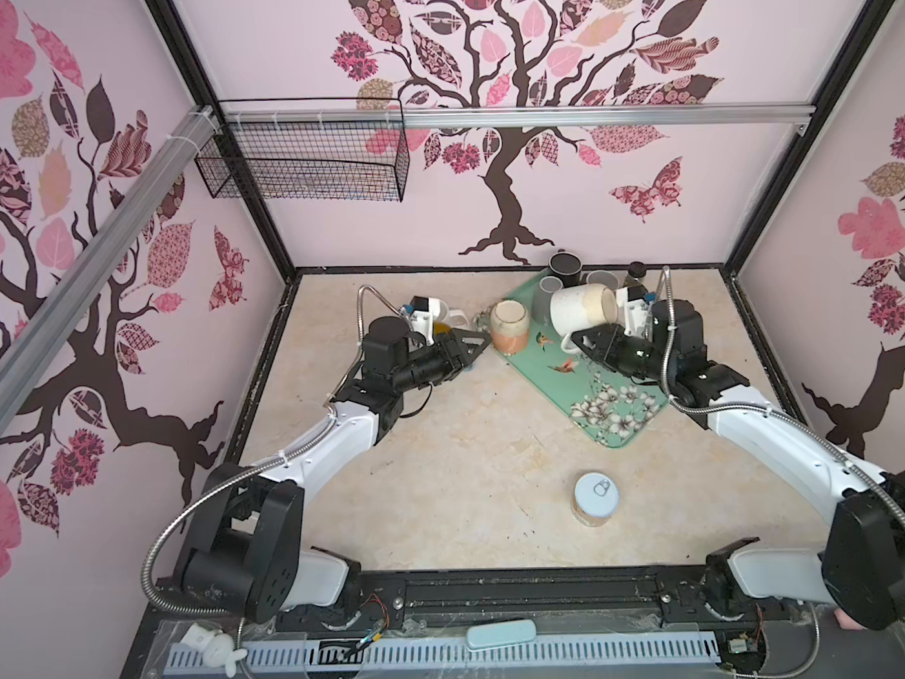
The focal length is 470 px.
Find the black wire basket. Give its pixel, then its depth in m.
(281, 140), 0.950 m
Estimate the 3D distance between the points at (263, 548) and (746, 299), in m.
1.22
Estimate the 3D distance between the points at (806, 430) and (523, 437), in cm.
52.2
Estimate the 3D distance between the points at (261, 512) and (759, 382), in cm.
99.6
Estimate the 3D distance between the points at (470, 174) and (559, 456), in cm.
64.7
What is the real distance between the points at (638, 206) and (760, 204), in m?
0.28
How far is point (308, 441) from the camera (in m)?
0.53
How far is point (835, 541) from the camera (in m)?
0.45
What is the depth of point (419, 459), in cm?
91.2
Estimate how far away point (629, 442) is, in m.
0.93
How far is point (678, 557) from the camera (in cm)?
80.4
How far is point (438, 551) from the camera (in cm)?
80.6
